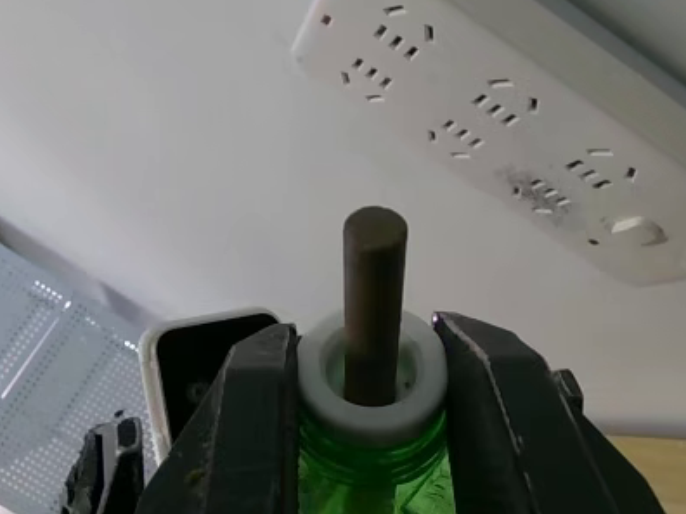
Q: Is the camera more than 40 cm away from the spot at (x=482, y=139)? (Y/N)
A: N
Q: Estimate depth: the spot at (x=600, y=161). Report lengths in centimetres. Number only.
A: 23.3
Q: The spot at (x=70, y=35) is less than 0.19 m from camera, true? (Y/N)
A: N
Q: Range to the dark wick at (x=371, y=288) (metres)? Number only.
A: 0.078
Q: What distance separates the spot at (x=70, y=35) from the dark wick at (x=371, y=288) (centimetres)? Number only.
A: 45.7
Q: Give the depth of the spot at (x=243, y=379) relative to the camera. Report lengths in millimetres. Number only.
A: 78
